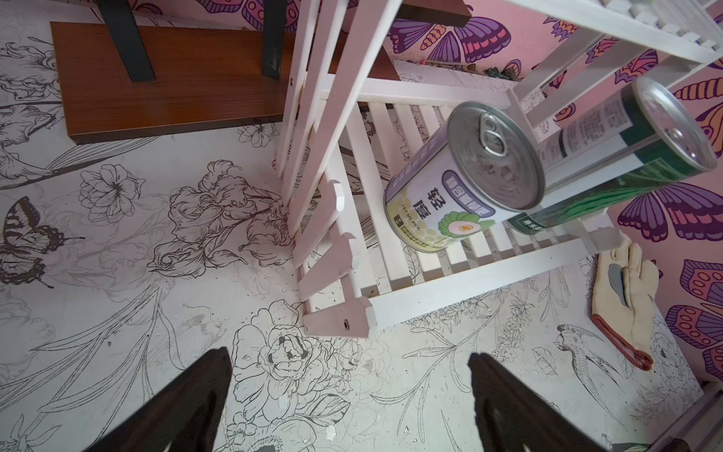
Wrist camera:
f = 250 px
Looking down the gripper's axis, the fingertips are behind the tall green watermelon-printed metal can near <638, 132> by 4 in.
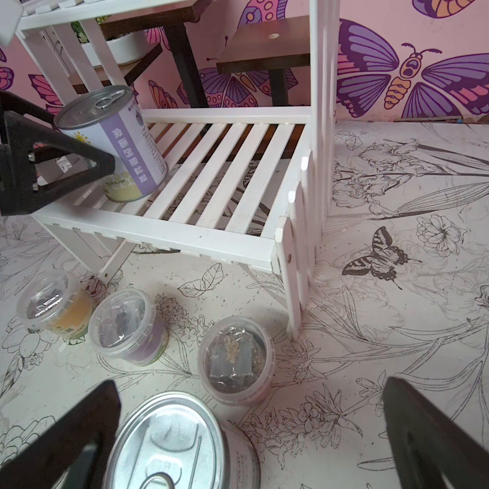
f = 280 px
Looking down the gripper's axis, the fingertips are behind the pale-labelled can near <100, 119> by 7 in.
